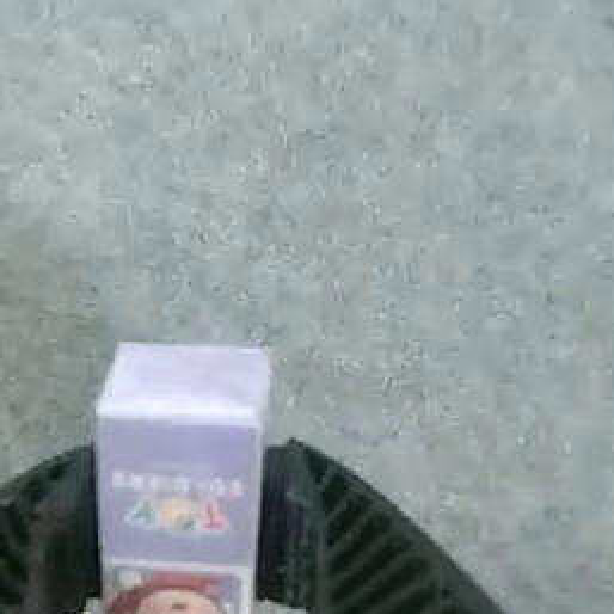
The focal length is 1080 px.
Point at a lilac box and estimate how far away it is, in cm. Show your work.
Location: (180, 409)
Endpoints: (104, 600), (250, 608)
Span in the image = √((250 − 104)² + (608 − 600)²) = 146 px
Actual span ≈ 1.7 cm
Depth = focal length × actual span / span in the image = 1080 × 1.7 / 146 = 12.6 cm
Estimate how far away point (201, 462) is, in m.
0.118
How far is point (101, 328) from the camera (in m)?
0.302
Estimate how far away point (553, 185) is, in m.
0.330
